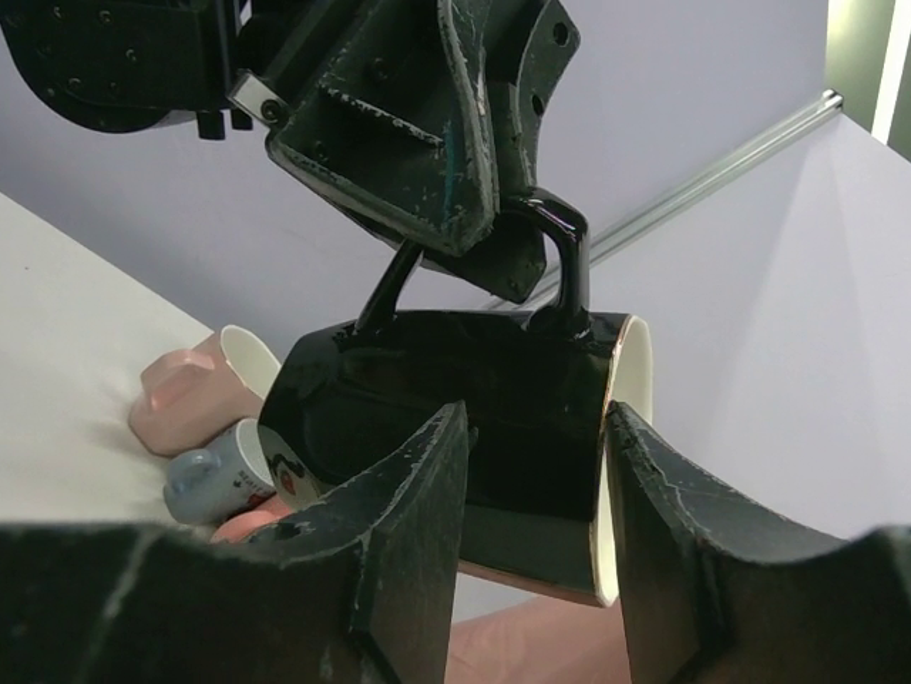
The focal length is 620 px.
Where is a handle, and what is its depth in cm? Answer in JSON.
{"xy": [178, 369], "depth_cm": 48.3}
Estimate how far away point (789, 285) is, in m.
0.868
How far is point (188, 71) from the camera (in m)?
0.226
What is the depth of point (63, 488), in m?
0.430
